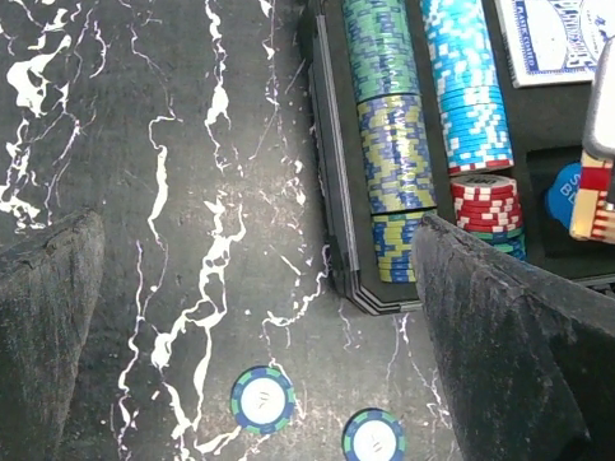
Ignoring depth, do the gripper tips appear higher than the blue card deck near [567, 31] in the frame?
No.
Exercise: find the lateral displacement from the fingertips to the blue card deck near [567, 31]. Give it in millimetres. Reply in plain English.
The lateral move that lines the hand up with the blue card deck near [567, 31] is 196mm right.
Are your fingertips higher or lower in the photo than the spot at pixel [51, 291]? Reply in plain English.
In the photo, the fingertips appear higher than the spot at pixel [51, 291].
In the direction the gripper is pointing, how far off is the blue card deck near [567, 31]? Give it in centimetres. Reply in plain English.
For the fingertips to be even with the blue card deck near [567, 31], the arm must advance 20.6cm.
